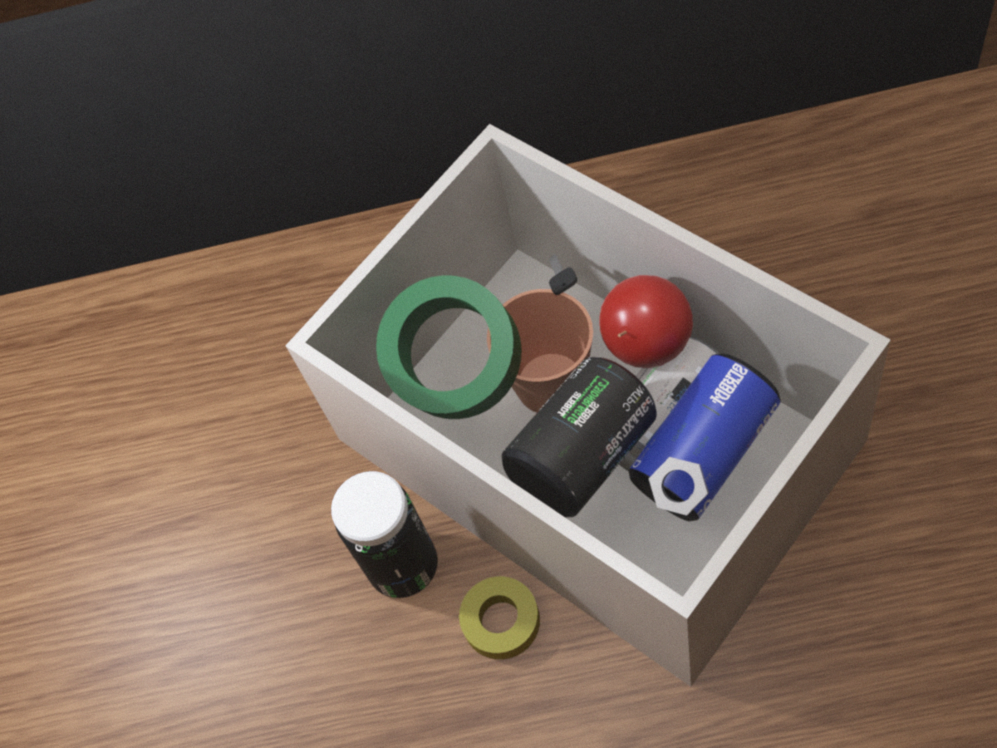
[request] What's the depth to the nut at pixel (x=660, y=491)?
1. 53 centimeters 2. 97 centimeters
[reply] 2. 97 centimeters
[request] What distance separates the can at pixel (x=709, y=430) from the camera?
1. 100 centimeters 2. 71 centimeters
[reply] 1. 100 centimeters
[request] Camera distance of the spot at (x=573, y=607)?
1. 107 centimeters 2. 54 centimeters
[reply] 1. 107 centimeters
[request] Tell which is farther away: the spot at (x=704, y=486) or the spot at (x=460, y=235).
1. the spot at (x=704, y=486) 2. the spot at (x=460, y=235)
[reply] 2. the spot at (x=460, y=235)
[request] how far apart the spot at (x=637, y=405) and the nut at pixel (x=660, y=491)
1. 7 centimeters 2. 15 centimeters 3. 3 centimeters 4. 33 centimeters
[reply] 1. 7 centimeters
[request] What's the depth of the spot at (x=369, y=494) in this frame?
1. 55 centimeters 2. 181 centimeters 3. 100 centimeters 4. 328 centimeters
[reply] 3. 100 centimeters
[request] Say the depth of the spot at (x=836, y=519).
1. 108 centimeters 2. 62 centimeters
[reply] 1. 108 centimeters
